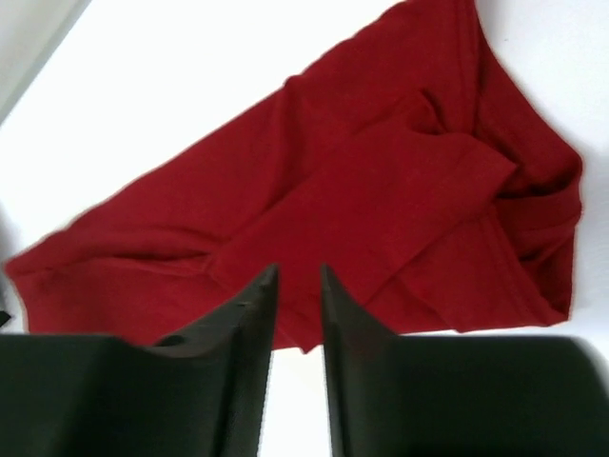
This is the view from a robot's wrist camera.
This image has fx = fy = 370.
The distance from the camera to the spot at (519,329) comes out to 23 centimeters.
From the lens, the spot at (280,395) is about 31 centimeters away.
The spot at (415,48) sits 23 centimeters from the camera.
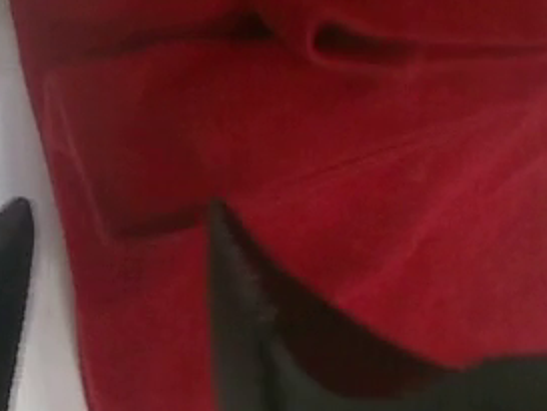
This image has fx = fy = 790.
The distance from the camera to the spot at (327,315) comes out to 9 centimeters.
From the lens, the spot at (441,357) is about 27 centimeters away.
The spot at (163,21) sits 17 centimeters from the camera.
